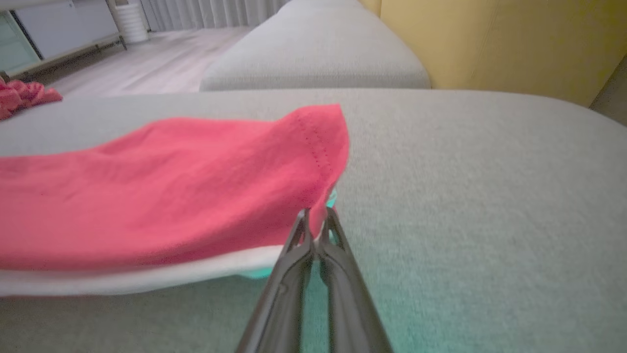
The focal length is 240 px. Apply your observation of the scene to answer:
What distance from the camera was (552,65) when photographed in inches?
16.84

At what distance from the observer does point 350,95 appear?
31.5cm

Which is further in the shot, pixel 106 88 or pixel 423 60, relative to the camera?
pixel 106 88

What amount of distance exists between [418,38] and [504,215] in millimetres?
711

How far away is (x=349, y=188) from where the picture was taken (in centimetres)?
17.8

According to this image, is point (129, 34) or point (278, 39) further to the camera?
point (129, 34)

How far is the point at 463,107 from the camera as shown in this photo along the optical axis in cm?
28.5

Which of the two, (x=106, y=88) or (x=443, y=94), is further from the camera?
(x=106, y=88)

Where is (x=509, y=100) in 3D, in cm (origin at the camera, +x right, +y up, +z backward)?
(26.1, 12.7, -31.3)

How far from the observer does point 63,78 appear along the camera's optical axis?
1.825m

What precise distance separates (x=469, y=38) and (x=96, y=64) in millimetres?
2896

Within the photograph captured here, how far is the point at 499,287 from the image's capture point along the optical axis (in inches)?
4.99

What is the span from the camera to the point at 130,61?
207.5cm

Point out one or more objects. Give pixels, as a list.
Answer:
- garment [162, 191]
- jersey [22, 96]

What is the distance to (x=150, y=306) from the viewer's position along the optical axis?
0.410ft

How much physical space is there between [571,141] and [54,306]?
430 mm

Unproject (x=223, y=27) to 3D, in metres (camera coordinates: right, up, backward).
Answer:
(-1.193, 2.229, -3.135)

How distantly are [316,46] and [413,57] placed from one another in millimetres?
241
